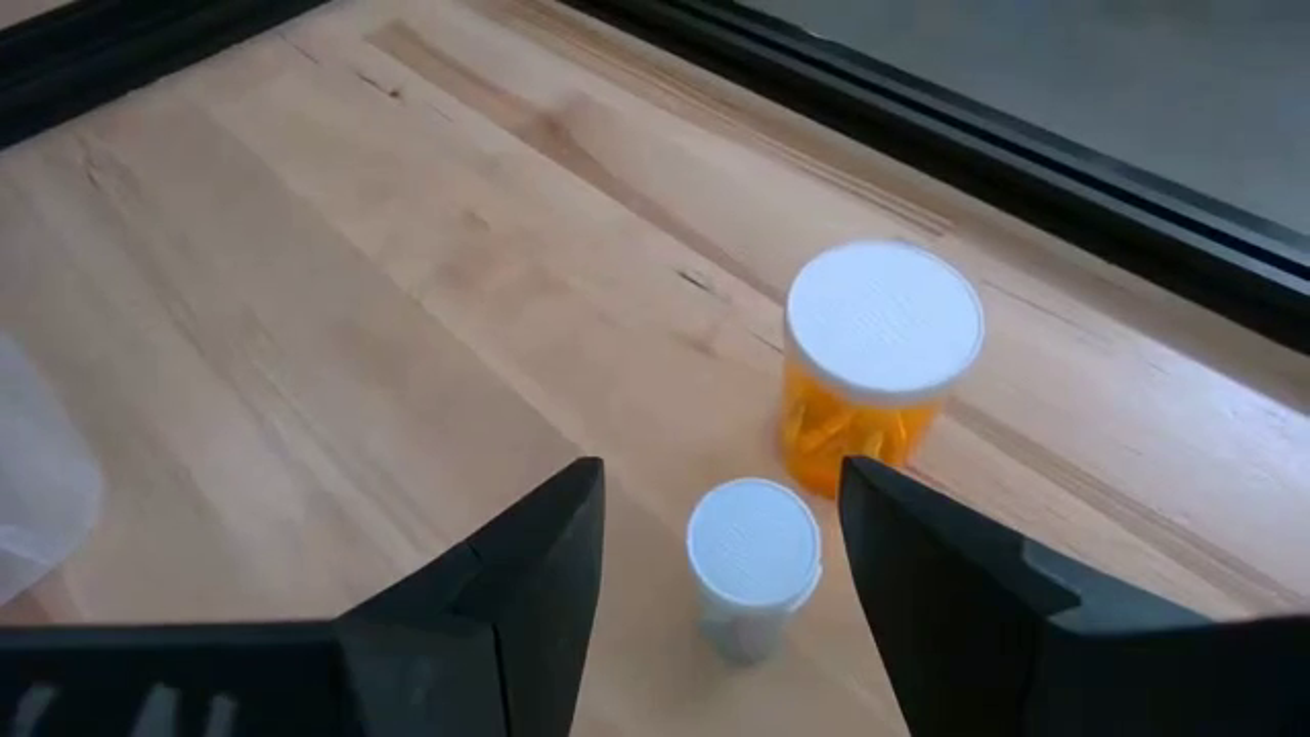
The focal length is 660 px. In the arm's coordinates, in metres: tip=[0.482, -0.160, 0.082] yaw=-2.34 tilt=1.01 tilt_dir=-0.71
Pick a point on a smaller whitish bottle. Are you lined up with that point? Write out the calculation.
Smaller whitish bottle: at (756, 557)
Going straight down, the gripper lands at: (736, 541)
Error right in the picture ≈ 0.003 m
Error up in the picture ≈ -0.004 m
Picture right, in the arm's axes = (cos(yaw), sin(yaw)) = (cos(-2.34), sin(-2.34)) = (-0.696, -0.718)
Picture up, in the arm's axes = (-sin(yaw), cos(yaw)) = (0.718, -0.696)
Move = error right × picture right + error up × picture up = 0.003 × (-0.696, -0.718) + (-0.004) × (0.718, -0.696) = (-0.005, 0.001) m
New position = tip + move = (0.482, -0.160) + (-0.005, 0.001) = (0.477, -0.159) m
Distance to move = √((-0.005)² + 0.001²) = 0.005 m
Lined up (within 0.02 m)? 0.005 < 0.02, so yes
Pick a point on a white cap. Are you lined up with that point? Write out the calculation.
White cap: at (881, 369)
Going straight down, the gripper lands at: (736, 541)
Error right in the picture ≈ 0.034 m
Error up in the picture ≈ 0.036 m
Picture right, in the arm's axes = (cos(yaw), sin(yaw)) = (cos(-2.34), sin(-2.34)) = (-0.696, -0.718)
Picture up, in the arm's axes = (-sin(yaw), cos(yaw)) = (0.718, -0.696)
Move = error right × picture right + error up × picture up = 0.034 × (-0.696, -0.718) + 0.036 × (0.718, -0.696) = (0.002, -0.049) m
New position = tip + move = (0.482, -0.160) + (0.002, -0.049) = (0.484, -0.209) m
Distance to move = √(0.002² + (-0.049)²) = 0.049 m
Lined up (within 0.02 m)? 0.049 ≥ 0.02, so no
